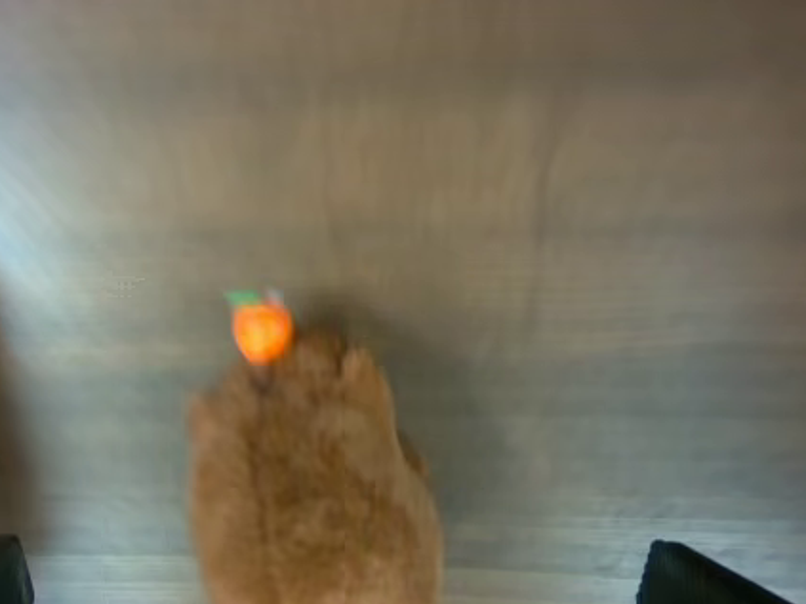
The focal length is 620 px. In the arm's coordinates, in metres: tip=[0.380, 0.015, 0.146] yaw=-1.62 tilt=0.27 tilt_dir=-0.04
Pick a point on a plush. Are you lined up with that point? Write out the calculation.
Plush: at (313, 515)
Spot straight below the gripper: (342, 397)
Offset right in the picture ≈ -0.009 m
Offset up in the picture ≈ -0.029 m
Picture right, in the arm's axes = (cos(yaw), sin(yaw)) = (cos(-1.62), sin(-1.62)) = (-0.049, -0.999)
Picture up, in the arm's axes = (-sin(yaw), cos(yaw)) = (0.999, -0.049)
Move = offset right × picture right + offset up × picture up = -0.009 × (-0.049, -0.999) + (-0.029) × (0.999, -0.049) = (-0.029, 0.010) m
Target = tip + move = (0.380, 0.015) + (-0.029, 0.010) = (0.351, 0.025) m
Length of the move = √((-0.029)² + 0.010²) = 0.031 m
Lined up (within 0.02 m)? 0.031 ≥ 0.02, so no
